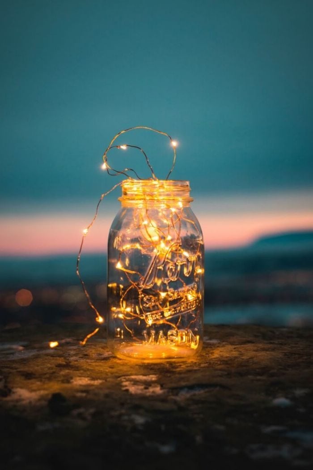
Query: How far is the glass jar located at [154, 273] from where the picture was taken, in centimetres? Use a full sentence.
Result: Relative to the camera, the glass jar located at [154, 273] sits at a depth of 87 centimetres.
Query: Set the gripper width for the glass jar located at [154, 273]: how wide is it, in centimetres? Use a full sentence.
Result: The real-world width of the glass jar located at [154, 273] is close to 9 centimetres.
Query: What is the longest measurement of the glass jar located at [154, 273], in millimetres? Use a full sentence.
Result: Taking its longest dimension, the glass jar located at [154, 273] measures about 172 millimetres.
